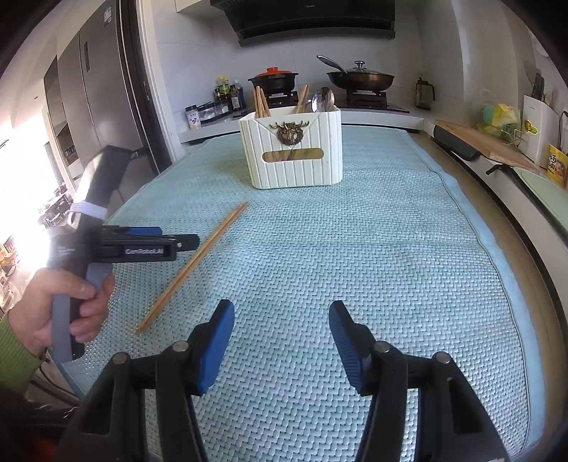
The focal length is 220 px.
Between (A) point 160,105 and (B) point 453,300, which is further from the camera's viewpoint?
(A) point 160,105

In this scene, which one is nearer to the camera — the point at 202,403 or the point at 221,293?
the point at 202,403

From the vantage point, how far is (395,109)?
649 millimetres

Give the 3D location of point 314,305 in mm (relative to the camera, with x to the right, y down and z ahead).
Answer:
(30, 53, 188)

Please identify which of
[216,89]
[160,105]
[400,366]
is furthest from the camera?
[216,89]

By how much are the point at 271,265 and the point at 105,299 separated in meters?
0.18

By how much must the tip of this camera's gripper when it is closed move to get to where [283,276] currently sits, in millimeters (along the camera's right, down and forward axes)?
(2, -6, 90)

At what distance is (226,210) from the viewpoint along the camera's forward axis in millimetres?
337

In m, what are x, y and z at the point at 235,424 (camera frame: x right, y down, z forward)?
(-0.032, 0.127, 0.115)

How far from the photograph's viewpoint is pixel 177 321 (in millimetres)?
189

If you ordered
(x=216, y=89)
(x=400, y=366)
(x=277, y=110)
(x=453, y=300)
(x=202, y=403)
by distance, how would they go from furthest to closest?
(x=216, y=89)
(x=277, y=110)
(x=453, y=300)
(x=202, y=403)
(x=400, y=366)

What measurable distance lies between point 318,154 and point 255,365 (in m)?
0.29

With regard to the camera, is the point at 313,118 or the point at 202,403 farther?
the point at 313,118

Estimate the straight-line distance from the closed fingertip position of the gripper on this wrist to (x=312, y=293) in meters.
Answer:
0.07

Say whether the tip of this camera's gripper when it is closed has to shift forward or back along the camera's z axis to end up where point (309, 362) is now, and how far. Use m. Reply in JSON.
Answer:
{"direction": "forward", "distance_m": 0.020}

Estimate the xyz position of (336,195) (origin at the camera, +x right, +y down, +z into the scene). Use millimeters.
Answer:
(85, -76, 319)

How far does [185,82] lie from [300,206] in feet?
3.31

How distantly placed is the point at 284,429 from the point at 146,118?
3.590 feet

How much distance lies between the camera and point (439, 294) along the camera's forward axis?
0.551ft

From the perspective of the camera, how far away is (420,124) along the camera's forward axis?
0.57m

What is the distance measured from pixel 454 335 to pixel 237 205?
33.4 centimetres

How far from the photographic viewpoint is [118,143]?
2.739ft

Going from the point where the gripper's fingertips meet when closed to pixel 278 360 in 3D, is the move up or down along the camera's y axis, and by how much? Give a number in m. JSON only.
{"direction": "down", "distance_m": 0.052}

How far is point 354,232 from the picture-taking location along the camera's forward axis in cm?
25.5

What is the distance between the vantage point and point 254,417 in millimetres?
119

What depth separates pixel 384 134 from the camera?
56.2 centimetres

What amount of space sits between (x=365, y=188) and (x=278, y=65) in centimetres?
117.9
